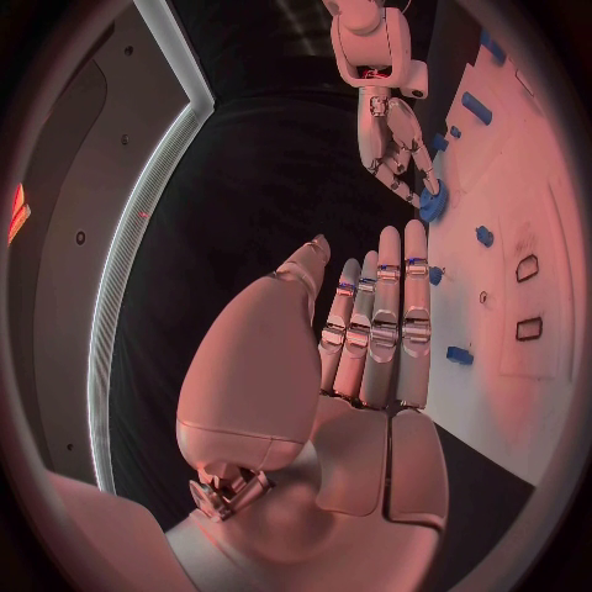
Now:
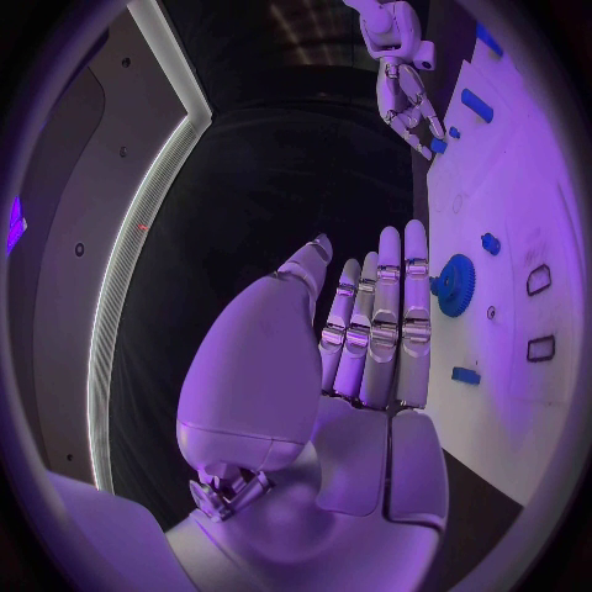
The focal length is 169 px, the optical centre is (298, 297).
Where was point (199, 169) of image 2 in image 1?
[201, 158]
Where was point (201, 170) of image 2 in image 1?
[203, 159]
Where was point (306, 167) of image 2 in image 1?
[309, 157]
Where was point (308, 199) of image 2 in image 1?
[311, 189]
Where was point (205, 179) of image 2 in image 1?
[207, 167]
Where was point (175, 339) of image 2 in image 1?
[177, 326]
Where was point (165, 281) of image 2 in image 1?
[167, 269]
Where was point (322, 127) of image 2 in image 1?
[325, 119]
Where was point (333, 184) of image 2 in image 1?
[335, 175]
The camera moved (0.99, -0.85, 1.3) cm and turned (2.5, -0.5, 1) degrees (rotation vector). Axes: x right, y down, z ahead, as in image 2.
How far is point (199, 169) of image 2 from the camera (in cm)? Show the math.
Match in image 1: (201, 158)
Lens distortion: too large to triangulate
Depth: about 87.0 cm
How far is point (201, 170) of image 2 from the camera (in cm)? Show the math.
Match in image 1: (203, 159)
Lens distortion: too large to triangulate
Depth: about 85.8 cm
